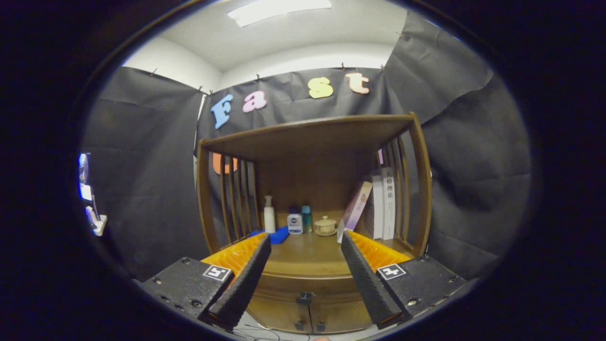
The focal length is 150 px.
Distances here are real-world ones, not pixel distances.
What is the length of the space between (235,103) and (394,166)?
4.448ft

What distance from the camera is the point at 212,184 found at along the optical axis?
3.231 feet

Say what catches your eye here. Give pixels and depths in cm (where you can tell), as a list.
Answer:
- countertop [307, 258]: 36.1 cm
- white pump bottle [269, 215]: 57.9 cm
- book [354, 208]: 43.5 cm
- small white-and-blue bottle [295, 222]: 57.2 cm
- wooden cabinet [421, 189]: 26.8 cm
- dark knob [305, 298]

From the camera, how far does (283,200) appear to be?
0.625 metres

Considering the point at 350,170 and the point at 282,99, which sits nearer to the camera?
the point at 350,170

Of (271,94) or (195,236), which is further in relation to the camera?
(271,94)

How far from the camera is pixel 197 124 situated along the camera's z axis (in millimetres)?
1074

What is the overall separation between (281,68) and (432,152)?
6.635 feet

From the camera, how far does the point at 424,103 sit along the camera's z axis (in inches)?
25.40

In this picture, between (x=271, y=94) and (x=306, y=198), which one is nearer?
(x=306, y=198)

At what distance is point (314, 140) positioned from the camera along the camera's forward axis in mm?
420

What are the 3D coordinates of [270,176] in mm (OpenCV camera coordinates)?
(-158, 19, 635)

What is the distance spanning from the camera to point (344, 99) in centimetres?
101.7

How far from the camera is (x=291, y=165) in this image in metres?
0.624

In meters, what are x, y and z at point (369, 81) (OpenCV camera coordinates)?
(0.548, -0.915, 1.010)

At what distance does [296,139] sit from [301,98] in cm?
87.1

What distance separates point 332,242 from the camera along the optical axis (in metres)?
0.465

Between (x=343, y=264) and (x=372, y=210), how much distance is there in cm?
21.2
